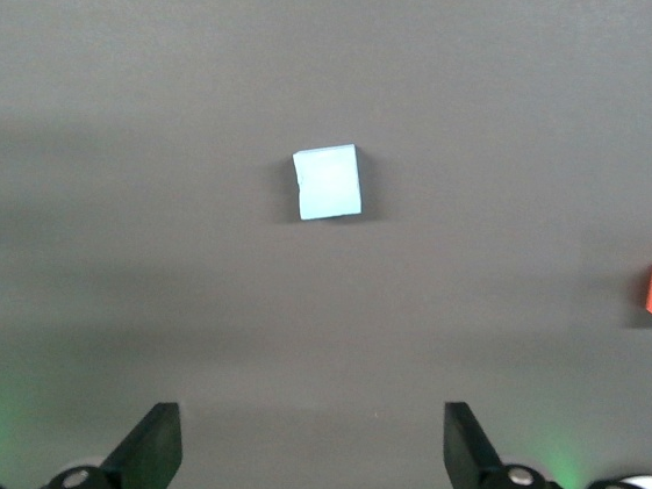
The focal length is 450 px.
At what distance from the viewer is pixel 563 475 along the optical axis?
575 millimetres

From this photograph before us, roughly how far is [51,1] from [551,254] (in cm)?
57.8

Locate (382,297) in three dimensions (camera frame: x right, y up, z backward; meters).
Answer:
(0.066, -0.062, -0.517)

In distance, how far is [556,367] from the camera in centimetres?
53.3

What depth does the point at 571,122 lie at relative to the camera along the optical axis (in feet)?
1.507

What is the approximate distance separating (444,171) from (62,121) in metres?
0.406

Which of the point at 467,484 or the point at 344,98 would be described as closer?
the point at 467,484

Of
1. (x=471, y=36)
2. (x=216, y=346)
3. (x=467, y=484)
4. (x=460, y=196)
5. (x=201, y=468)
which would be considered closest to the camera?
(x=467, y=484)

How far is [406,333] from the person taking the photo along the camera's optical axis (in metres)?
0.528

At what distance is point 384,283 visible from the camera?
20.20 inches

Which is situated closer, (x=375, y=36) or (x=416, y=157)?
(x=375, y=36)

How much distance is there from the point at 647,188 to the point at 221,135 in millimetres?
457

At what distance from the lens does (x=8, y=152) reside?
48.8cm

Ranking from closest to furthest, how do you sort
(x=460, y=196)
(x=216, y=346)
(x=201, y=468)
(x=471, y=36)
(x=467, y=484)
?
(x=467, y=484) < (x=471, y=36) < (x=460, y=196) < (x=216, y=346) < (x=201, y=468)

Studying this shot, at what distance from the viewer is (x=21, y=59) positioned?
463 millimetres

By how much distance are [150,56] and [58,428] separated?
47.9 cm

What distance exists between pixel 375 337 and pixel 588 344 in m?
0.254

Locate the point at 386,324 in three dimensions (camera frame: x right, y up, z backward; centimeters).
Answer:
(7.1, -9.5, -52.6)

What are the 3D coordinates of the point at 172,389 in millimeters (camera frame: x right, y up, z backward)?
(-192, -182, -558)

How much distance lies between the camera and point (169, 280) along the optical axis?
1.706ft

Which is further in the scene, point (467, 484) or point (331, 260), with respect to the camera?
point (331, 260)

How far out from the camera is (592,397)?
0.543 metres

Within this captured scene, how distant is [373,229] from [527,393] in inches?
11.21
